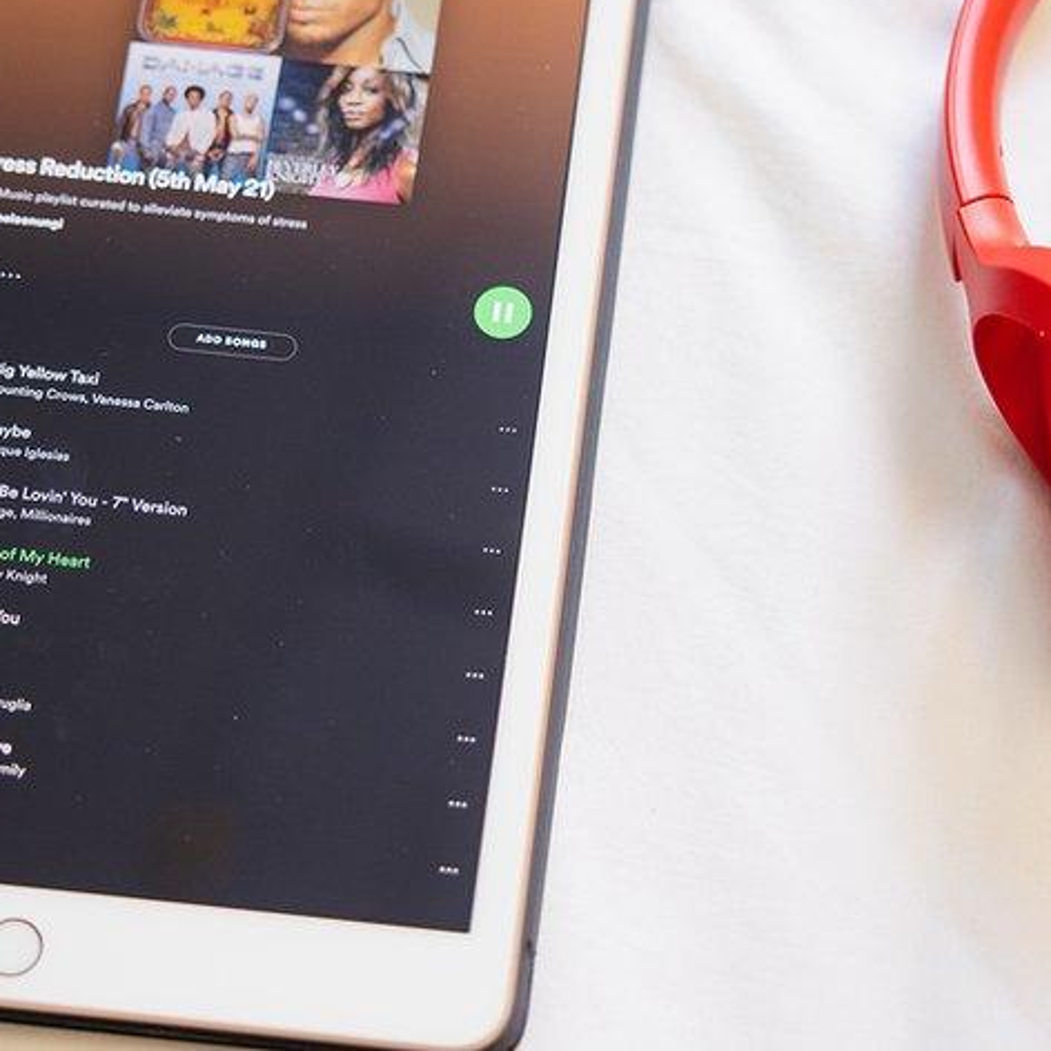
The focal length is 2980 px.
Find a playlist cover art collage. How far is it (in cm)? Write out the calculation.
Position in the image: (281, 59)
Edges: (125, 67), (433, 54)
Span in the image = sqrt((433 - 125)^2 + (67 - 54)^2) = 308 px
Actual span: about 6.0 cm
Distance from the camera = focal length * actual span / span in the image = 2980 * 6.0 / 308 = 58.1 cm
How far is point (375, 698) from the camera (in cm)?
54.6
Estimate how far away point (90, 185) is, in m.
0.576
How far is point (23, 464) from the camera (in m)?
0.560
